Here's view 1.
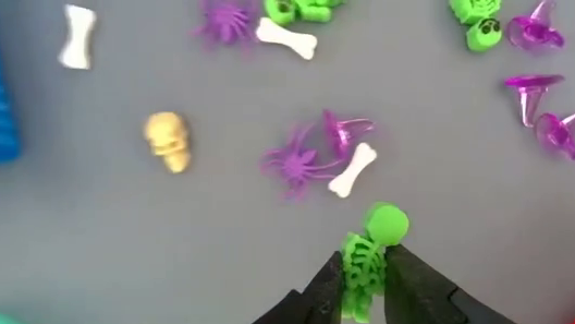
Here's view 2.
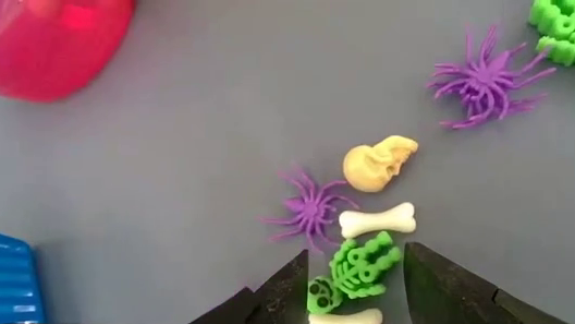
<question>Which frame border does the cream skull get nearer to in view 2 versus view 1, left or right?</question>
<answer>Right</answer>
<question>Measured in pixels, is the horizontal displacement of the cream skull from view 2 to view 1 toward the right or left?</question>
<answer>Left</answer>
